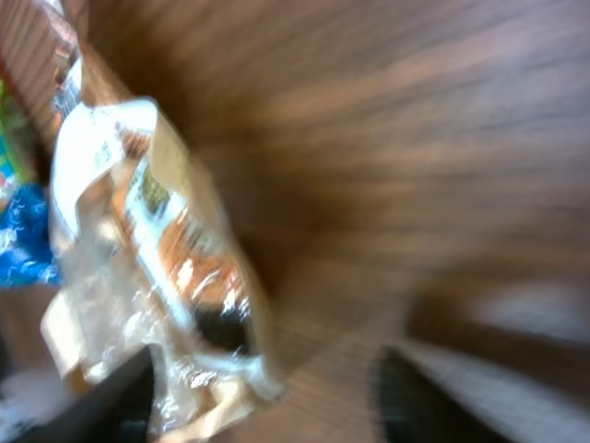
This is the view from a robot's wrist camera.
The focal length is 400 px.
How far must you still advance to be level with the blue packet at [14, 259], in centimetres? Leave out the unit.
11.9
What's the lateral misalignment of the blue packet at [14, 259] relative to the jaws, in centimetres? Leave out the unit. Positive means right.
-14.1
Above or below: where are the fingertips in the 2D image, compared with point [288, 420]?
above
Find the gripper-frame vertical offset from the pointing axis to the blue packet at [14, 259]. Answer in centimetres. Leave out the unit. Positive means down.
4.0
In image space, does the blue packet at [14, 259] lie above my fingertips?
yes
